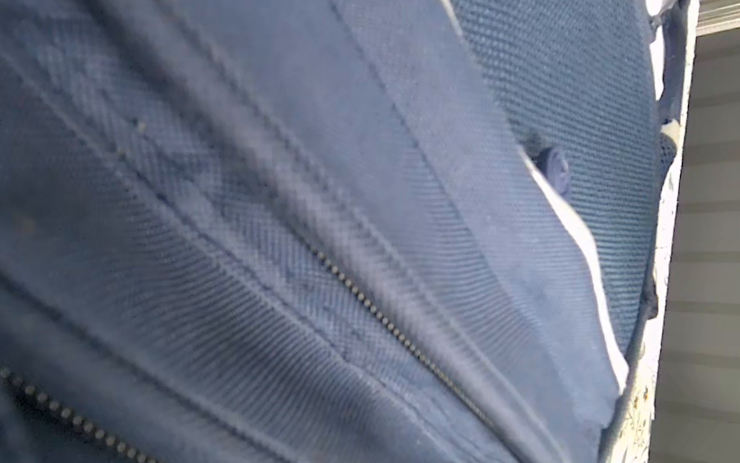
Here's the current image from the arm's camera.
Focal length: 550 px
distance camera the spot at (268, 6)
The estimated depth of the spot at (268, 6) from the camera is 0.066 m.
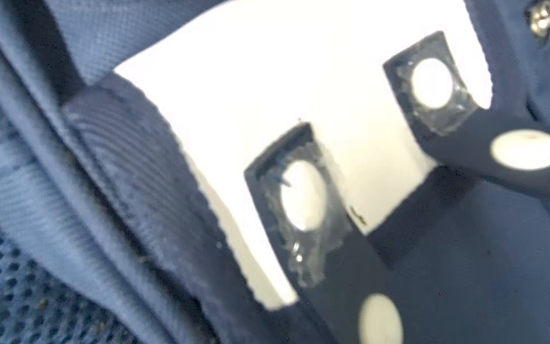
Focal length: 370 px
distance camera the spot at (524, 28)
The estimated depth of the spot at (524, 28) from the camera is 0.143 m.
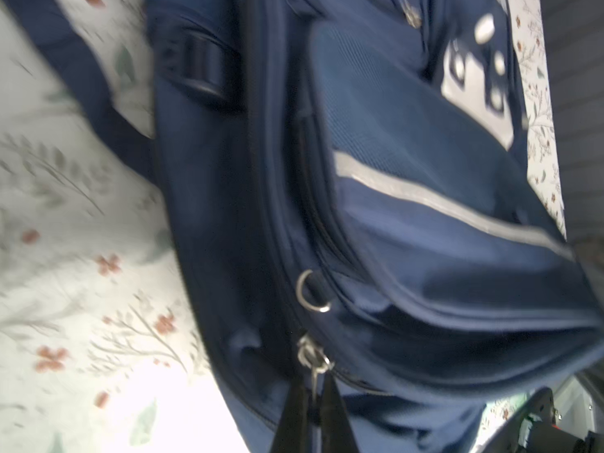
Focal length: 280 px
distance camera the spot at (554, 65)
The estimated depth of the spot at (554, 65) from the camera is 0.551 m.
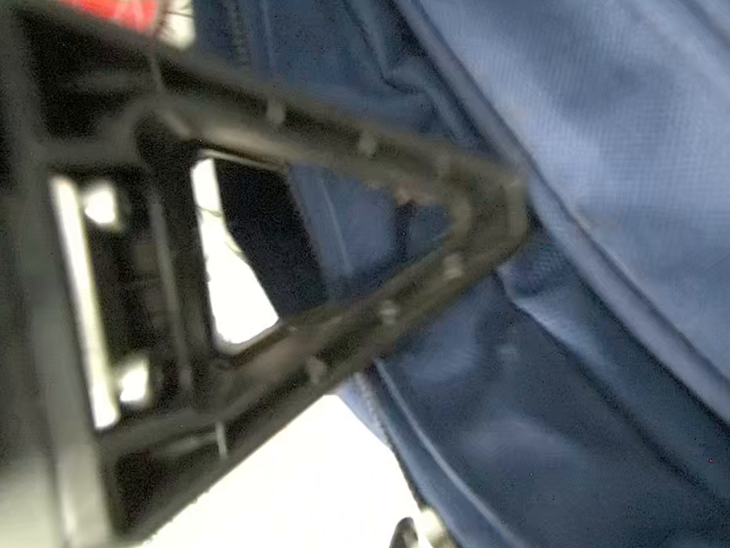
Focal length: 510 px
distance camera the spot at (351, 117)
The estimated depth of the spot at (351, 117) from the camera is 0.083 m.
